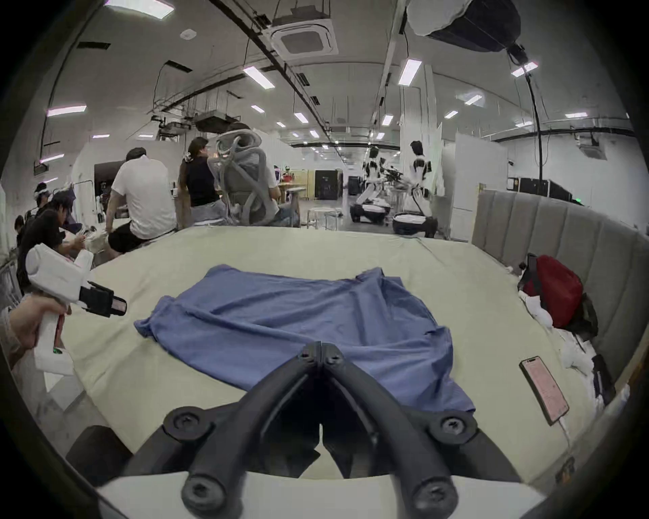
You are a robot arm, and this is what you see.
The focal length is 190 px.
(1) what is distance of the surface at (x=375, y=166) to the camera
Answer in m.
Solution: Roughly 3.269 meters from the viewpoint.
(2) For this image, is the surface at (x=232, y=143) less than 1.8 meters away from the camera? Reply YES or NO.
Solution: YES
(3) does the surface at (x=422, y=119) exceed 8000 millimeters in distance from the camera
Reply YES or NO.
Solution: NO
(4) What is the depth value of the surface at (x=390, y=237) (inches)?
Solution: 39.2 inches.
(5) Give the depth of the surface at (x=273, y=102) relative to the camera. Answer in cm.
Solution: I'd say 537.1 centimeters.
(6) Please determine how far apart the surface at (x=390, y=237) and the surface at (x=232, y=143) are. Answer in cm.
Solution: Best guess: 114.7 centimeters.
